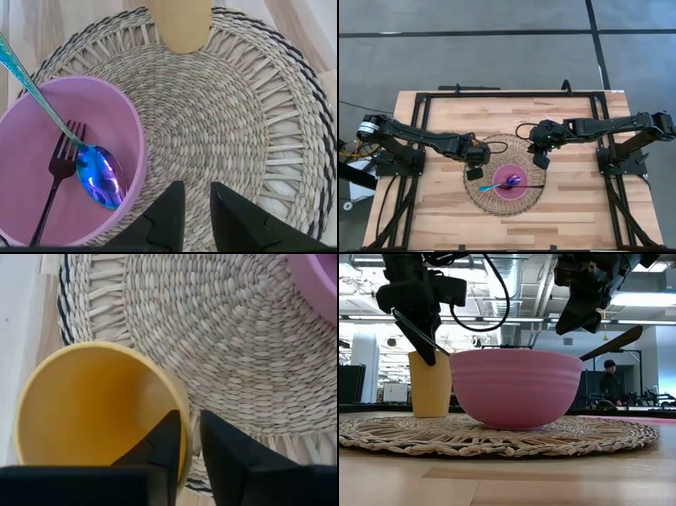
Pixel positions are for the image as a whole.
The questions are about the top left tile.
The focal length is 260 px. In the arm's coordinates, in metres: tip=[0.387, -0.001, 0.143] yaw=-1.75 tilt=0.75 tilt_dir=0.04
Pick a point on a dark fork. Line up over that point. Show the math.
Dark fork: pixel (62, 168)
Spot straight below the gripper: (216, 223)
Offset right in the picture ~ -0.142 m
Offset up in the picture ~ 0.049 m
Picture right, in the arm's axes = (cos(yaw), sin(yaw)) = (cos(-1.75), sin(-1.75)) = (-0.178, -0.984)
Picture up, in the arm's axes = (-sin(yaw), cos(yaw)) = (0.984, -0.178)
Move = offset right * picture right + offset up * picture up = -0.142 * (-0.178, -0.984) + 0.049 * (0.984, -0.178) = (0.073, 0.131) m
Goal = tip + move = (0.387, -0.001) + (0.073, 0.131) = (0.460, 0.130) m
Length of the move = sqrt(0.073**2 + 0.131**2) = 0.150 m
Already lined up (within 0.02 m)? 0.150 >= 0.02, so no
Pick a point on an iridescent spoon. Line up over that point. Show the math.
Iridescent spoon: pixel (95, 175)
Spot straight below the gripper: (216, 223)
Offset right in the picture ~ -0.109 m
Offset up in the picture ~ 0.042 m
Picture right, in the arm's axes = (cos(yaw), sin(yaw)) = (cos(-1.75), sin(-1.75)) = (-0.178, -0.984)
Picture up, in the arm's axes = (-sin(yaw), cos(yaw)) = (0.984, -0.178)
Move = offset right * picture right + offset up * picture up = -0.109 * (-0.178, -0.984) + 0.042 * (0.984, -0.178) = (0.061, 0.100) m
Goal = tip + move = (0.387, -0.001) + (0.061, 0.100) = (0.448, 0.099) m
Length of the move = sqrt(0.061**2 + 0.100**2) = 0.117 m
Already lined up (within 0.02 m)? 0.117 >= 0.02, so no
